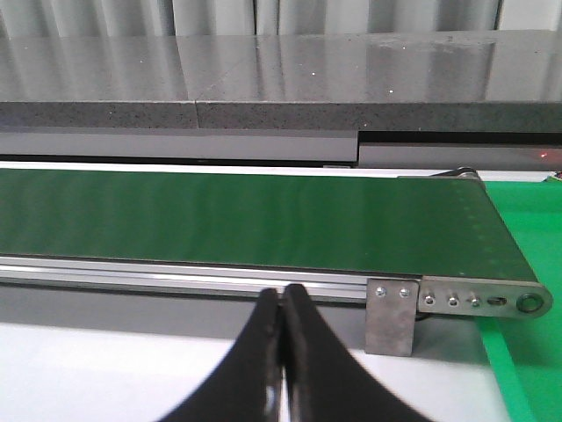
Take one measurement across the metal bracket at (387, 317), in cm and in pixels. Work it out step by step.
Physical span ≈ 3.3 cm
Endpoints: (365, 316), (415, 319)
Apparent span = √((415 − 365)² + (319 − 316)²) = 50 px
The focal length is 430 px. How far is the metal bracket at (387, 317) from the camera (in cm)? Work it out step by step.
Depth = focal length × physical span / apparent span = 430 × 3.3 / 50 = 28.4 cm
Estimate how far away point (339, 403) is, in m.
0.065
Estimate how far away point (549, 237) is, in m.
0.438
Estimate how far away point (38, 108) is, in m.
0.625
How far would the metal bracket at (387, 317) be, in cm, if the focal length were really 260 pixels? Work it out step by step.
Depth = focal length × physical span / apparent span = 260 × 3.3 / 50 = 17.2 cm
